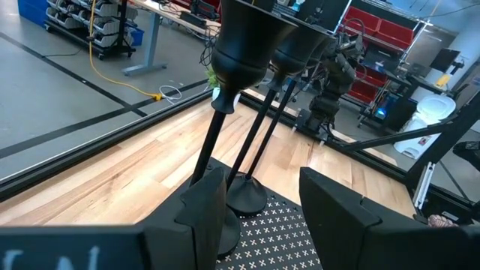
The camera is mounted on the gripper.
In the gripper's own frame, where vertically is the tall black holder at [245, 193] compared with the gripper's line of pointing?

Down: 4.1 inches.

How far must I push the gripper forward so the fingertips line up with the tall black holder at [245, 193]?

Roughly 5.8 inches.

